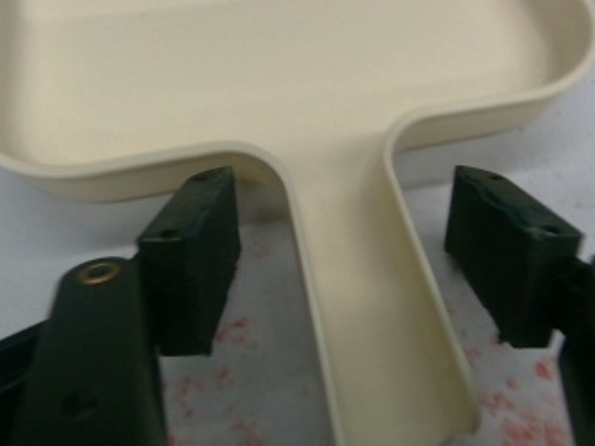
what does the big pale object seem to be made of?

plastic

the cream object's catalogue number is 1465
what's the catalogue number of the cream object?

1465

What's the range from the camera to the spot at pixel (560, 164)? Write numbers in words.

Eleven centimetres.

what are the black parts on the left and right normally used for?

gripping and holding things

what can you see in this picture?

a cream dustpan-like thing, black gripper fingers, a white surface with red marks

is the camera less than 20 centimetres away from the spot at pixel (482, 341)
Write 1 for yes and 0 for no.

1

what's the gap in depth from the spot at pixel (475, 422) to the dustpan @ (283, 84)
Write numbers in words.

Four centimetres.

